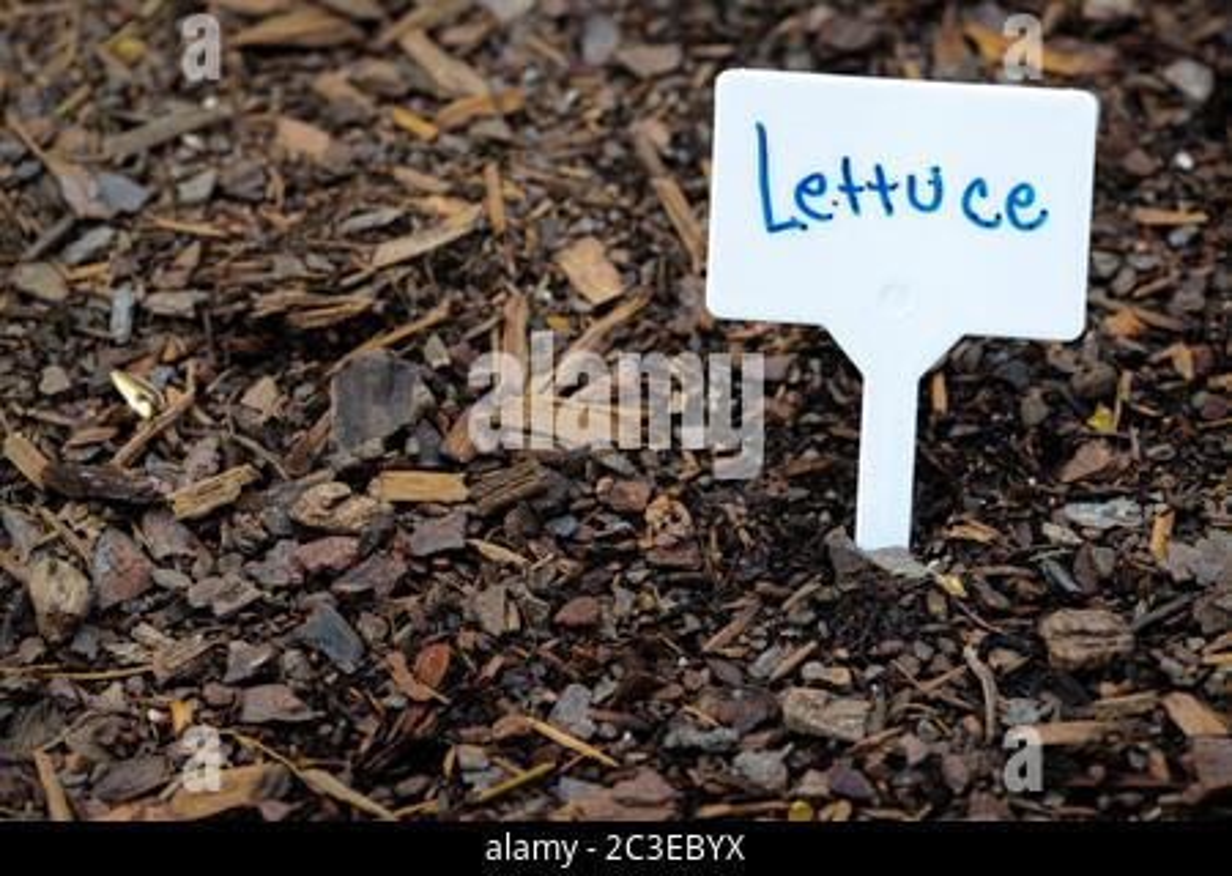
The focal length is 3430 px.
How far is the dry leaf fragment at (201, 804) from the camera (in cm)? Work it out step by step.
Edge pixels: (95, 818), (287, 777)
Actual size ≈ 3.1 cm
Size in pixels = √((287 − 95)² + (818 − 777)²) = 196 px
Distance = focal length × actual size ÷ size in pixels = 3430 × 3.1 ÷ 196 = 54.2 cm
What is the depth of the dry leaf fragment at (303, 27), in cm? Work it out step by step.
Edge pixels: (230, 35), (362, 35)
Actual size ≈ 2.6 cm
Size in pixels = 362 − 230 = 132 px
Distance = focal length × actual size ÷ size in pixels = 3430 × 2.6 ÷ 132 = 67.6 cm
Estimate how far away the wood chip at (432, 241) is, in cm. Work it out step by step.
Edge pixels: (369, 263), (481, 215)
Actual size ≈ 2.3 cm
Size in pixels = √((481 − 369)² + (263 − 215)²) = 122 px
Distance = focal length × actual size ÷ size in pixels = 3430 × 2.3 ÷ 122 = 64.7 cm
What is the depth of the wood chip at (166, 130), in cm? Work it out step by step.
Edge pixels: (103, 155), (222, 106)
Actual size ≈ 2.5 cm
Size in pixels = √((222 − 103)² + (155 − 106)²) = 129 px
Distance = focal length × actual size ÷ size in pixels = 3430 × 2.5 ÷ 129 = 66.5 cm
